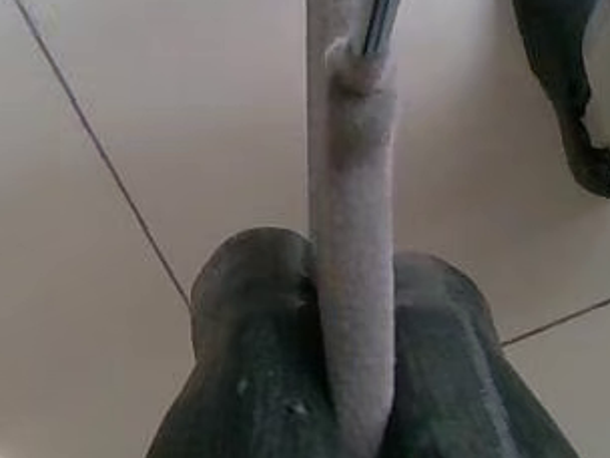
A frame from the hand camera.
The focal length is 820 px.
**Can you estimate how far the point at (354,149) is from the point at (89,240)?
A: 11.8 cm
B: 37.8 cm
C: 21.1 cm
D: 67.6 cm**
D

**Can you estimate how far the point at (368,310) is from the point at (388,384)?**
0.6 cm

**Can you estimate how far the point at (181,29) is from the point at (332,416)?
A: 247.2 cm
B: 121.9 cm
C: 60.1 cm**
C

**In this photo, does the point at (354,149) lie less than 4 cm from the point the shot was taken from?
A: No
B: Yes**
A

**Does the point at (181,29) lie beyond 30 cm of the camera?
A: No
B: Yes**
B

